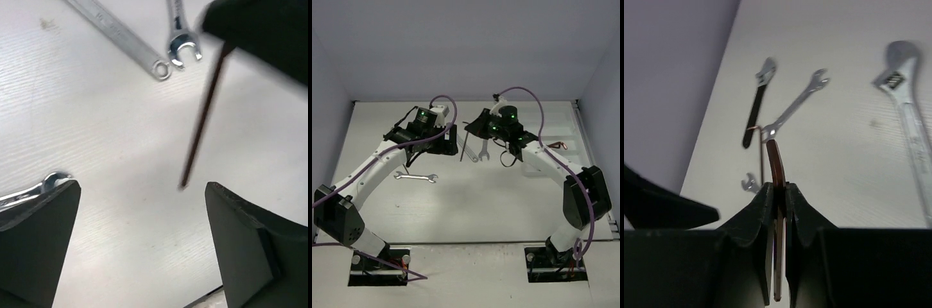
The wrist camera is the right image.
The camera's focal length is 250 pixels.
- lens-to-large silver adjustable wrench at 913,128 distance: 0.29 m.
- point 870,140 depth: 0.34 m.
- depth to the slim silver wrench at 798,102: 0.44 m.
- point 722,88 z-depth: 0.64 m.
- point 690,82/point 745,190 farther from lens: Point 690,82.
